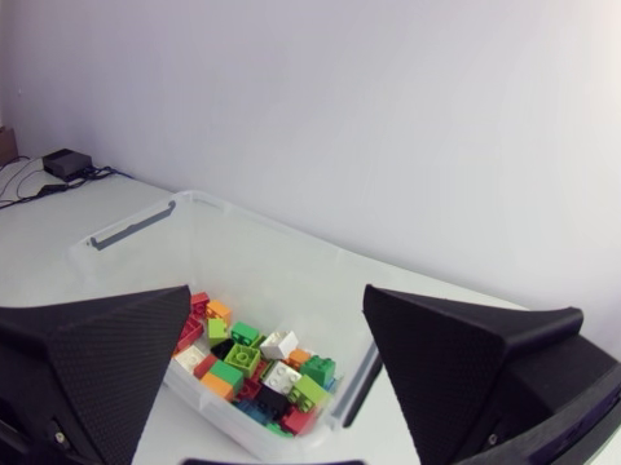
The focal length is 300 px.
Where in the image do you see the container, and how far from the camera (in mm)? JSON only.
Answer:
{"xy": [265, 264], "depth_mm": 325}

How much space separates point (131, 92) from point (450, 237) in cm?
84.4

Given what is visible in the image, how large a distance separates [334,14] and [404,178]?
1.044 ft

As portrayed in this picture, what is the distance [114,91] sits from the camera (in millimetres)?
631

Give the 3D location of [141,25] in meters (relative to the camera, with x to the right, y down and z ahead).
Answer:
(-0.411, -0.522, 0.510)

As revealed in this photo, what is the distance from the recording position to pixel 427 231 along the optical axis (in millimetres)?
535

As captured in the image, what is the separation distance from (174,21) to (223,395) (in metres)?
0.72

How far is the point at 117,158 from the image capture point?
745 mm

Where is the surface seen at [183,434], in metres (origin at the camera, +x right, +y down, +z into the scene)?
(-0.132, 0.227, 0.245)

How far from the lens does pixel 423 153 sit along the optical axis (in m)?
0.47

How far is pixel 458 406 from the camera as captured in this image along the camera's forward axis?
0.175ft

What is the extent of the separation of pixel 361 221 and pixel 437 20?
404 mm

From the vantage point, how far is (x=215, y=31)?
0.48 m

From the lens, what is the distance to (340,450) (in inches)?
10.31

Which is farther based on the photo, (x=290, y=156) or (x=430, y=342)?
(x=290, y=156)

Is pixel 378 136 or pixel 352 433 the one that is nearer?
pixel 352 433

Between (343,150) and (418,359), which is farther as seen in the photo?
(343,150)

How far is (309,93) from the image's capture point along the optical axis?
1.613 feet
